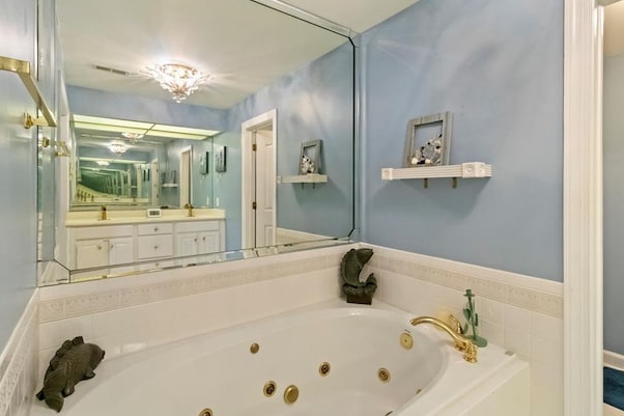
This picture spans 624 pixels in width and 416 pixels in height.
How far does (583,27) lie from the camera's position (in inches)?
46.6

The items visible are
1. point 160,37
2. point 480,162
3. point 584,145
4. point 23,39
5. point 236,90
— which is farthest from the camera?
point 236,90

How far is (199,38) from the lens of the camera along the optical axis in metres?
1.88

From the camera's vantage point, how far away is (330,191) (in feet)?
7.39

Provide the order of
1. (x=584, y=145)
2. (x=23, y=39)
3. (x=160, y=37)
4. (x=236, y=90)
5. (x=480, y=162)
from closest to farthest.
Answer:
(x=23, y=39), (x=584, y=145), (x=480, y=162), (x=160, y=37), (x=236, y=90)

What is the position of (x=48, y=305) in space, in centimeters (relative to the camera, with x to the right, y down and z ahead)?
(-102, 38, 116)

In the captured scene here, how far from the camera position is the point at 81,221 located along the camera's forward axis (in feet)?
5.29

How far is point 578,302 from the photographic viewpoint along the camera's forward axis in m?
1.20

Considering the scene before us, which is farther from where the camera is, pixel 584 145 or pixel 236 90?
pixel 236 90

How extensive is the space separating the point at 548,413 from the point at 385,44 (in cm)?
208

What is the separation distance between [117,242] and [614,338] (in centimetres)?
334

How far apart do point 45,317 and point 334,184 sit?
1719mm

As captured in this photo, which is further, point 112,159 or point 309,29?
point 309,29

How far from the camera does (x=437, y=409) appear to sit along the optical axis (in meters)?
1.02

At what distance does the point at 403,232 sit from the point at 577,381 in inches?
38.2

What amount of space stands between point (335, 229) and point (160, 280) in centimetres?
120

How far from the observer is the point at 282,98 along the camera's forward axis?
226 centimetres

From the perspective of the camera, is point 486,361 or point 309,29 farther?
point 309,29

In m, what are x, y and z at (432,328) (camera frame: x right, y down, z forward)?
(0.62, 0.61, 1.58)

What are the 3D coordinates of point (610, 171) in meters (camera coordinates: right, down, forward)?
(2.16, -0.26, 2.28)

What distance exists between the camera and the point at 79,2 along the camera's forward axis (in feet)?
4.96

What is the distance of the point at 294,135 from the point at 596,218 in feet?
5.68

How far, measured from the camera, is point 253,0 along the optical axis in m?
1.81
